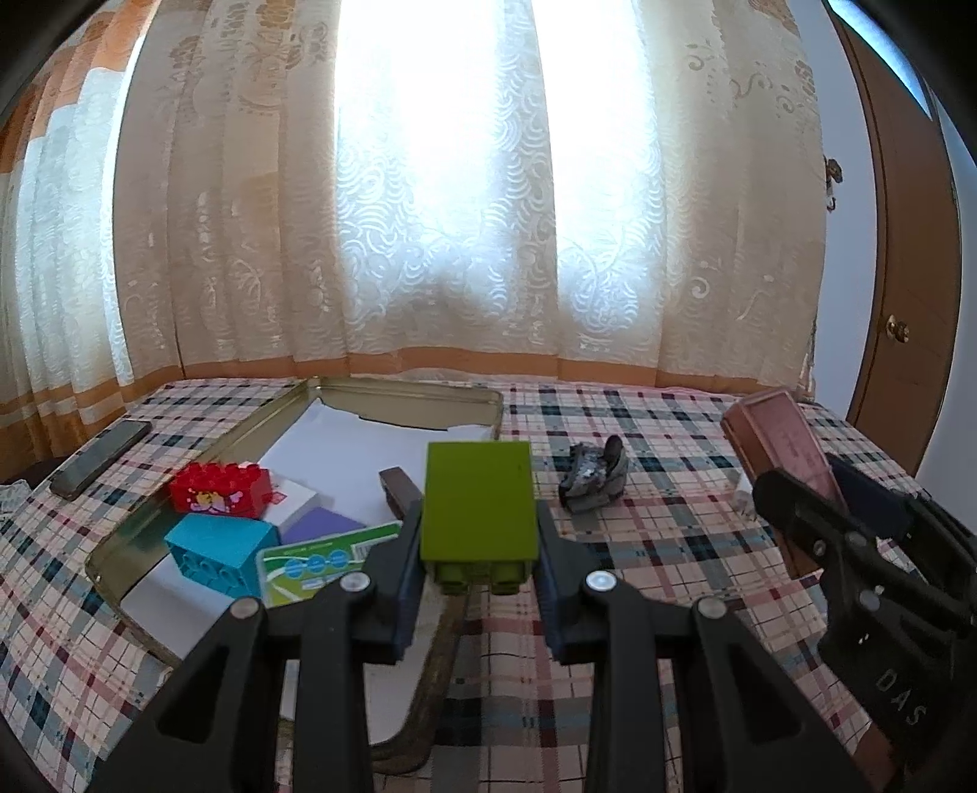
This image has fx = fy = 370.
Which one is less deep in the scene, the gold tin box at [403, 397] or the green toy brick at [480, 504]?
green toy brick
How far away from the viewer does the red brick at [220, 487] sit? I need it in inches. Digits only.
6.9
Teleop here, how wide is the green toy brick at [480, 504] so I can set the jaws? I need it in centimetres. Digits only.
3.1
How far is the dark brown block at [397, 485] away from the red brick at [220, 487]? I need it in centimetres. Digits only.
11.4
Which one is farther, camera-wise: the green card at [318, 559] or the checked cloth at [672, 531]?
checked cloth
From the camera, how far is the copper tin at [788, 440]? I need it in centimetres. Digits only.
10.8
